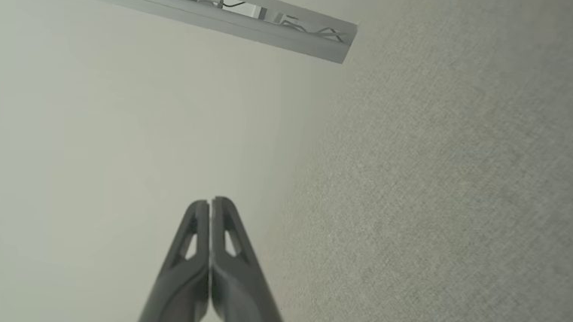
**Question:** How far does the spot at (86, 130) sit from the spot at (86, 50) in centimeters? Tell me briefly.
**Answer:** Close to 16.5cm.

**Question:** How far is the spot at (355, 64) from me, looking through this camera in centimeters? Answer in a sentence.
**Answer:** I'd estimate 38.9cm.

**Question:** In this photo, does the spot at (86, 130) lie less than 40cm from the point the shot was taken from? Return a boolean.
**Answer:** false

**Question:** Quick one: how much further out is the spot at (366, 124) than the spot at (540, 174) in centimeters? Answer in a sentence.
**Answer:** I'd say 14.5cm.

